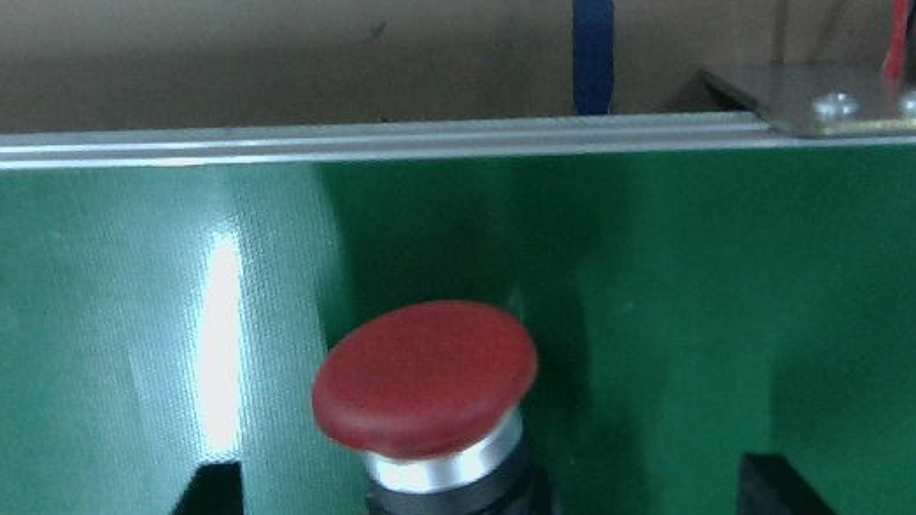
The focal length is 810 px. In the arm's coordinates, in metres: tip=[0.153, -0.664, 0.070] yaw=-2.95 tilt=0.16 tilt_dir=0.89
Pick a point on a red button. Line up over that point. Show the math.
Red button: pixel (424, 380)
Going straight down, the gripper lands at: (485, 477)
Error right in the picture ≈ -0.009 m
Error up in the picture ≈ 0.029 m
Picture right, in the arm's axes = (cos(yaw), sin(yaw)) = (cos(-2.95), sin(-2.95)) = (-0.982, -0.190)
Picture up, in the arm's axes = (-sin(yaw), cos(yaw)) = (0.190, -0.982)
Move = error right × picture right + error up × picture up = -0.009 × (-0.982, -0.190) + 0.029 × (0.190, -0.982) = (0.014, -0.027) m
Goal = tip + move = (0.153, -0.664) + (0.014, -0.027) = (0.167, -0.691) m
Length of the move = √(0.014² + (-0.027)²) = 0.030 m
Lined up before moving (within 0.02 m)? 0.030 ≥ 0.02, so no
